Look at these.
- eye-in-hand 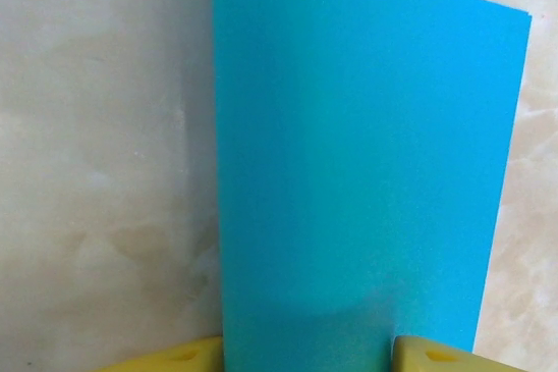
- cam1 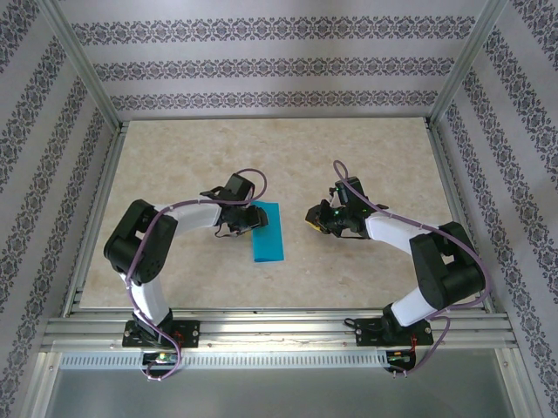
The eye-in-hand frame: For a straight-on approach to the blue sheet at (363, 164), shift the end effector 1.1 cm right and 4.3 cm up.
